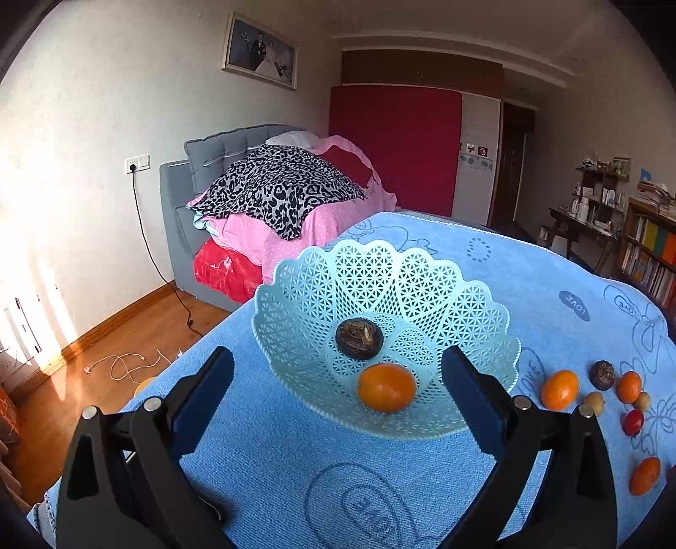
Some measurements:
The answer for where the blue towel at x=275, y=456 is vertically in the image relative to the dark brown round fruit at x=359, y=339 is down.
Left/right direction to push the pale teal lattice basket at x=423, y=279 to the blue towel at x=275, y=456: left.
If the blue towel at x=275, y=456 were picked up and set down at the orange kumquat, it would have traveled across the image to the right.
